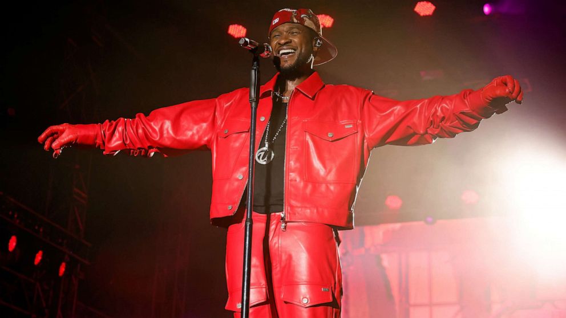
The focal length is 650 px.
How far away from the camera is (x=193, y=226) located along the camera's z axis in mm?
8781

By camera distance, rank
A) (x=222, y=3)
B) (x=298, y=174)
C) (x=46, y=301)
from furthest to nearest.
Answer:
(x=222, y=3) → (x=46, y=301) → (x=298, y=174)

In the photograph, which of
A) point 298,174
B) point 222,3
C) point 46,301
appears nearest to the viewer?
point 298,174

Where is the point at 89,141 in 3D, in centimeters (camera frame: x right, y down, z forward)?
(-107, -10, 356)

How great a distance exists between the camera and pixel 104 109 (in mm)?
7746

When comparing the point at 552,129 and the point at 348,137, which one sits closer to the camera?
the point at 348,137

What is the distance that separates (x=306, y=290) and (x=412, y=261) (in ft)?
18.7

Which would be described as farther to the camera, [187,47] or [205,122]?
[187,47]

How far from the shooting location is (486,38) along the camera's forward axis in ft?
25.1

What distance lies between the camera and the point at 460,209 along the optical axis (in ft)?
28.0

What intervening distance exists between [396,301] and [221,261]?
2.38 metres

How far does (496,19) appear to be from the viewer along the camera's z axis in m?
7.43

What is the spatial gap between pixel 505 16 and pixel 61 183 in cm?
526

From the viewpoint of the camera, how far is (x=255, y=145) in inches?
122

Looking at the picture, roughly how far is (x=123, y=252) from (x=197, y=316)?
1.38 metres

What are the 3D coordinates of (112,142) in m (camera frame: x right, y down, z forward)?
(-0.94, -0.09, 3.59)

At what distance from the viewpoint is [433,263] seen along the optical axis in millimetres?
8289

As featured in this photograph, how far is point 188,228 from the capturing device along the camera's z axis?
28.7 ft

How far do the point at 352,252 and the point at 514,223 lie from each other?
2.10 metres

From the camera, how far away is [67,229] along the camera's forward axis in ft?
22.1

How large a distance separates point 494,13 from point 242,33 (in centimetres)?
292

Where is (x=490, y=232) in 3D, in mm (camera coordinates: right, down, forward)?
(2665, 947, 8281)

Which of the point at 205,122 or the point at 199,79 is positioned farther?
the point at 199,79
